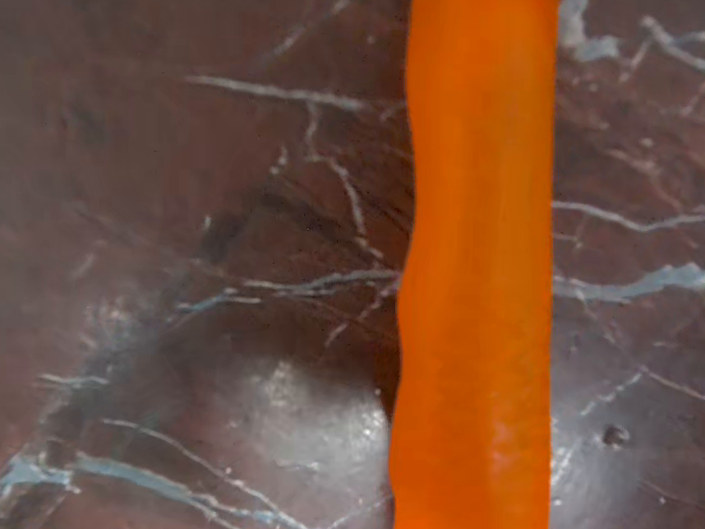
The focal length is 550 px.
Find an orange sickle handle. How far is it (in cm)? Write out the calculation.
Location: (471, 424)
Opposite edges: (400, 289), (550, 296)
Apparent size = sqrt((550 - 400)**2 + (296 - 289)**2) = 150 px
True size ~ 2.1 cm
Depth = focal length * true size / apparent size = 550 * 2.1 / 150 = 7.7 cm
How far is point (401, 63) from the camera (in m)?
0.075
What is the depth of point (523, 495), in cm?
8.8
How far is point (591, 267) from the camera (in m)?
0.088
